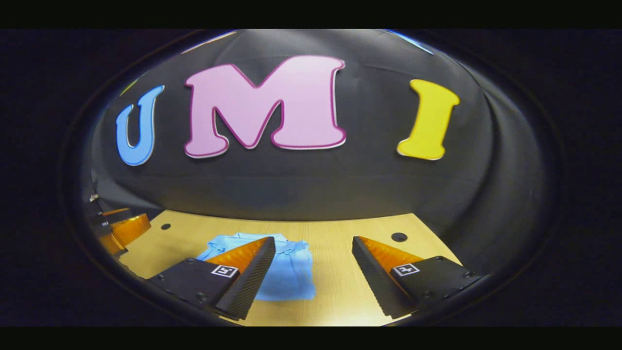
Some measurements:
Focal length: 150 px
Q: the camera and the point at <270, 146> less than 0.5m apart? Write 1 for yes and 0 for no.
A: 1
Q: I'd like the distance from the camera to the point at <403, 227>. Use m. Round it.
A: Around 0.45m.
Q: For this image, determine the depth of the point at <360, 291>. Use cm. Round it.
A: Approximately 24cm.
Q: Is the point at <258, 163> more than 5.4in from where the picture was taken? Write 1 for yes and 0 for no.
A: 1
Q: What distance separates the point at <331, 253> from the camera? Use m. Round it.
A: Somewhere near 0.38m.
